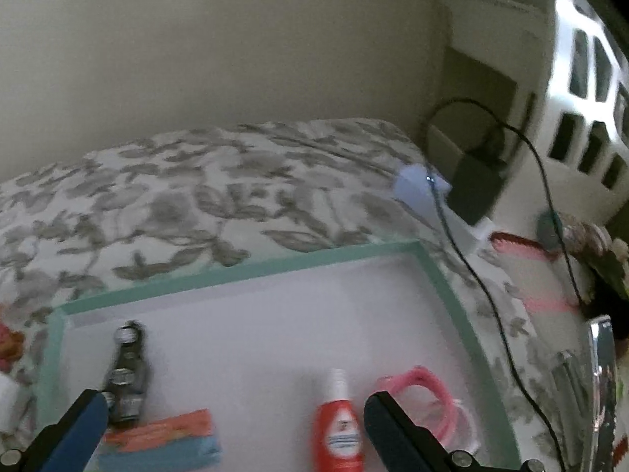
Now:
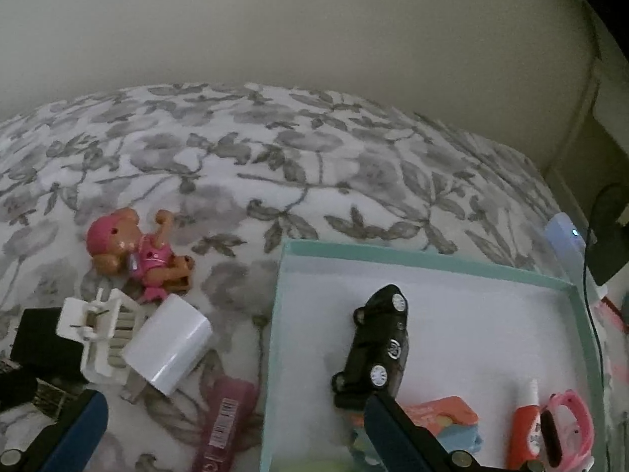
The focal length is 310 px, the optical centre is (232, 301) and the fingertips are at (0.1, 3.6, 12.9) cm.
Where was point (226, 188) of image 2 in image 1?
[42, 268]
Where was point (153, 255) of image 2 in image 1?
out of view
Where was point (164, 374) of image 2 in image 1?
out of view
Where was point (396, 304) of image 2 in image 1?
[124, 337]
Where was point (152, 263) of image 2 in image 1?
out of view
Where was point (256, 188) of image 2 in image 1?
[63, 262]
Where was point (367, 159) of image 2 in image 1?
[161, 198]
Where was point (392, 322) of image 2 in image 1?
[120, 354]
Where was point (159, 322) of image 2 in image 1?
out of view
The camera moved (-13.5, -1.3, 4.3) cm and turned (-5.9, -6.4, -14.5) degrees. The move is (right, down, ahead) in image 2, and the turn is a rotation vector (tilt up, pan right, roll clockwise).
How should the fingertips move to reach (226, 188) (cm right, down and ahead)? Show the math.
Same point in image 1: (42, 268)
Lens distortion: too large to triangulate
Estimated depth ~ 23.1 cm
Right of the camera ~ -0.5 cm
Down from the camera ~ -8.9 cm
From the fingertips = (right, down, depth) - fingertips = (-0.5, -8.9, 23.1) - (0.1, 3.6, 12.9) = (-0.6, -12.5, 10.2) cm
Would closing now pinch that exact spot? no
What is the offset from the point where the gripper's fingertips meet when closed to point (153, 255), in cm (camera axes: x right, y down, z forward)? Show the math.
Same point in image 1: out of view, so can't triangulate
Estimated depth ~ 18.9 cm
Right of the camera ~ -5.0 cm
Down from the camera ~ -2.9 cm
From the fingertips = (right, down, depth) - fingertips = (-5.0, -2.9, 18.9) - (0.1, 3.6, 12.9) = (-5.1, -6.5, 6.0) cm
Would closing now pinch that exact spot? no
